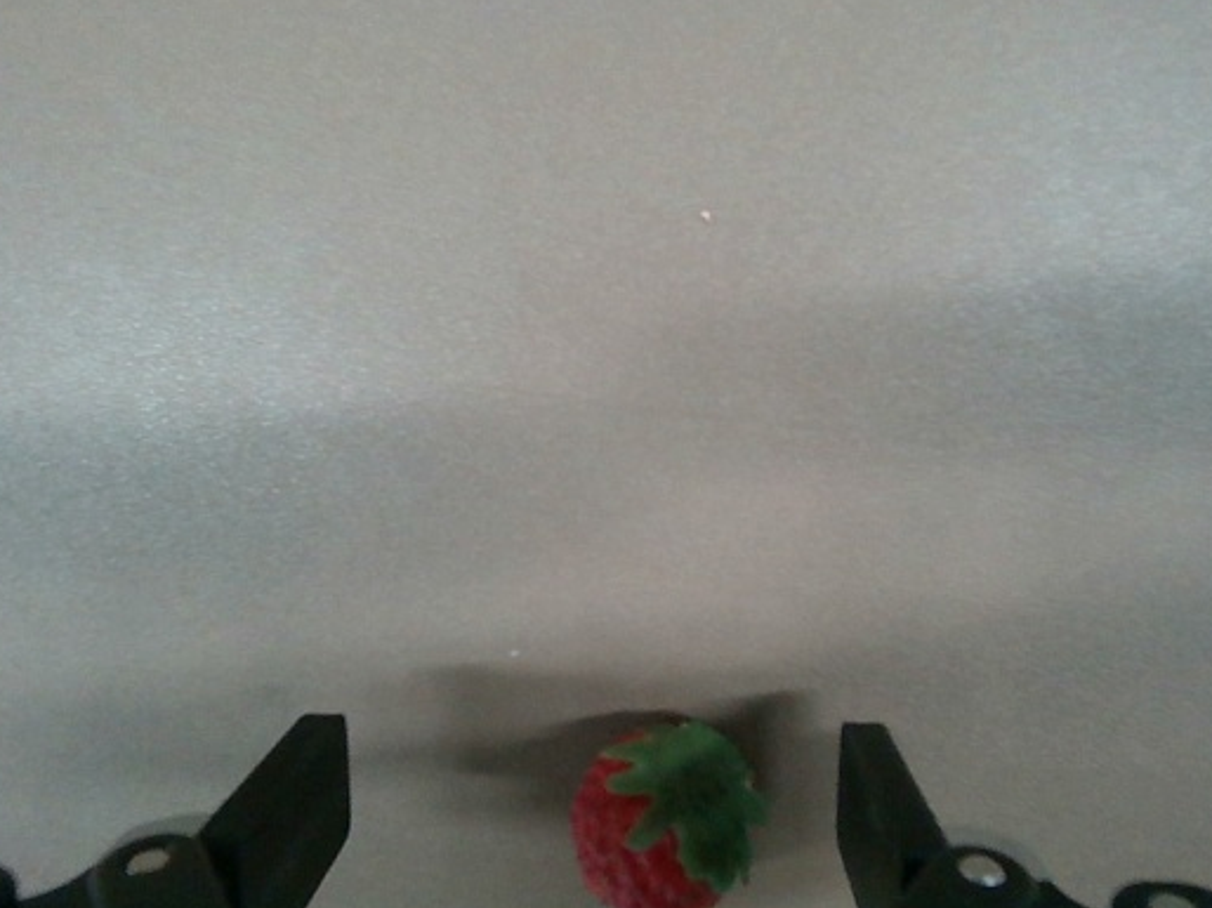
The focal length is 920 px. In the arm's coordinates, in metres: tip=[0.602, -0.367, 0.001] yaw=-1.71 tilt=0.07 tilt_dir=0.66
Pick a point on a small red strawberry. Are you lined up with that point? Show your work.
Small red strawberry: at (668, 803)
Spot straight below the gripper: (593, 780)
Gap right in the picture ≈ 0.014 m
Gap up in the picture ≈ 0.001 m
Picture right, in the arm's axes = (cos(yaw), sin(yaw)) = (cos(-1.71), sin(-1.71)) = (-0.139, -0.990)
Picture up, in the arm's axes = (-sin(yaw), cos(yaw)) = (0.990, -0.139)
Move = gap right · picture right + gap up · picture up = 0.014 · (-0.139, -0.990) + 0.001 · (0.990, -0.139) = (-0.001, -0.014) m
New position = tip + move = (0.602, -0.367) + (-0.001, -0.014) = (0.601, -0.381) m
Length of the move = √((-0.001)² + (-0.014)²) = 0.014 m
Lined up (within 0.02 m)? 0.014 < 0.02, so yes
